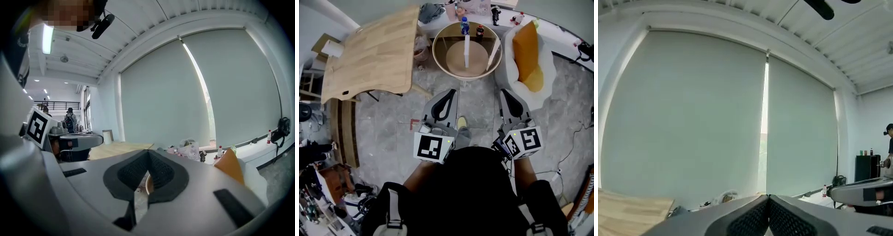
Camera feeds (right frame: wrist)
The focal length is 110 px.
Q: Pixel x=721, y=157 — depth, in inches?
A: roughly 41.3 in
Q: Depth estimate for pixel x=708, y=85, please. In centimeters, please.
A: roughly 119.1 cm
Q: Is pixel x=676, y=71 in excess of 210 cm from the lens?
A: no
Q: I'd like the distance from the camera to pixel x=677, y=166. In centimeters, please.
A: roughly 90.0 cm
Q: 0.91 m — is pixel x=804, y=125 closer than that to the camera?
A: no
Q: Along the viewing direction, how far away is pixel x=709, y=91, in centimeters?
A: roughly 117.8 cm
